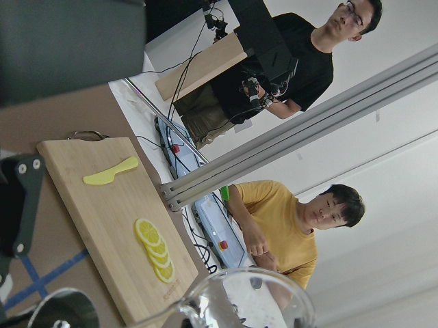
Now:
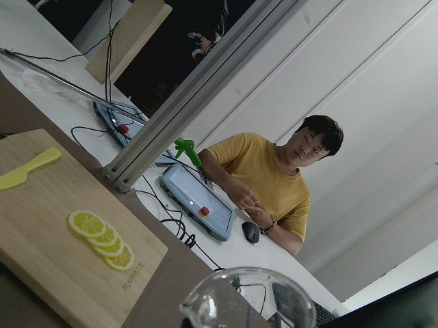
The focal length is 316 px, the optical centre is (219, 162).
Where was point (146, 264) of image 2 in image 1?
[181, 282]
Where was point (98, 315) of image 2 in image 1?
[143, 316]
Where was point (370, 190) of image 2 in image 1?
[371, 270]
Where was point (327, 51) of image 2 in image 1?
[367, 127]
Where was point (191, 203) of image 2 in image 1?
[214, 233]
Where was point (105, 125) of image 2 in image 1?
[160, 140]
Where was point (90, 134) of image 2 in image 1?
[147, 146]
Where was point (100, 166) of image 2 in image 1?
[160, 182]
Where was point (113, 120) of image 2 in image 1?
[169, 138]
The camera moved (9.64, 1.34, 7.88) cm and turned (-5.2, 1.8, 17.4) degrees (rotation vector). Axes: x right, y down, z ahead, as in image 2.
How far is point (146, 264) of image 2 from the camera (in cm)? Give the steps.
Same point in image 1: (181, 282)
Lens distortion: small
Corrected for the turn = (181, 282) rotated by (5.2, -1.8, -17.4) degrees = (205, 258)
Disparity in x = 205 − 146 = 59 px
Pixels from centre = 205 − 219 = -14 px
Depth = (focal length × move right − pixels from centre × move ahead) ÷ disparity = (316 × 9.64 − (-14) × 7.88) ÷ 59 = (3046.24 − (-110.32)) ÷ 59 = 3156.56 ÷ 59 = 53.5 cm
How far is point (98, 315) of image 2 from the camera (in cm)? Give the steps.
Same point in image 1: (143, 316)
Lens distortion: small
Corrected for the turn = (143, 316) rotated by (5.2, -1.8, -17.4) degrees = (180, 299)
Disparity in x = 180 − 98 = 82 px
Pixels from centre = 180 − 219 = -39 px
Depth = (focal length × move right − pixels from centre × move ahead) ÷ disparity = (316 × 9.64 − (-39) × 7.88) ÷ 82 = (3046.24 − (-307.32)) ÷ 82 = 3353.56 ÷ 82 = 40.9 cm
